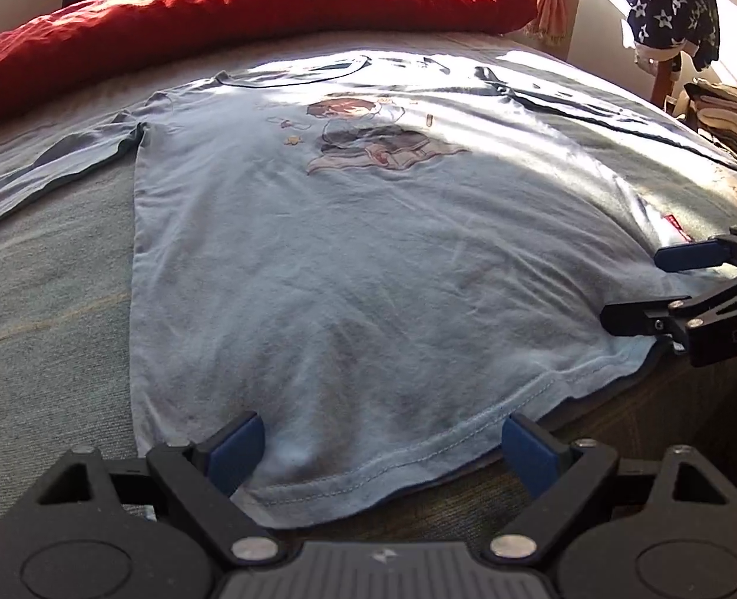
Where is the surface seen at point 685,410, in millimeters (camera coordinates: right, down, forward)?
(159, 54, 173)

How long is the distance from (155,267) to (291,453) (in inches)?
5.15

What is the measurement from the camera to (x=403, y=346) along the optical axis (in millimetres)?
187

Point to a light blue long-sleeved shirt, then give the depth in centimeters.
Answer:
[366, 249], 23.2 centimeters

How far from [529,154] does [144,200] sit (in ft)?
0.966

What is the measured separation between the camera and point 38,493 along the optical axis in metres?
0.065

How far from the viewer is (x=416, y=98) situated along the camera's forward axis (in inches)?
16.00

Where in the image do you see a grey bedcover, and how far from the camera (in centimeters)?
(17, 319), 18.8 centimeters

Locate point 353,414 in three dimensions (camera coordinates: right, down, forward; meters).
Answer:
(-0.006, 0.043, 0.161)

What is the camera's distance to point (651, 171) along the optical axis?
36.5 cm

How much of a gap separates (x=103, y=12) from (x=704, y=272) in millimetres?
938

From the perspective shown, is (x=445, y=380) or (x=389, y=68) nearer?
(x=445, y=380)

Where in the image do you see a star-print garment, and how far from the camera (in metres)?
(668,1), 0.722 metres

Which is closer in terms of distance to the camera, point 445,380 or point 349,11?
point 445,380

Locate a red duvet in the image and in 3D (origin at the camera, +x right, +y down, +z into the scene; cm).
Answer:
(224, 19), at (-25.2, -48.3, 61.6)

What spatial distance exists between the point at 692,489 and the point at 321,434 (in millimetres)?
122

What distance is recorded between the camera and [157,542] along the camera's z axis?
0.057m

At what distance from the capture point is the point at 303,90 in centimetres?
44.1

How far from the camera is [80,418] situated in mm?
149

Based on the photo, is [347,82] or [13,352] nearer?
[13,352]

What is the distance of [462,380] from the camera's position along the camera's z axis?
176 mm
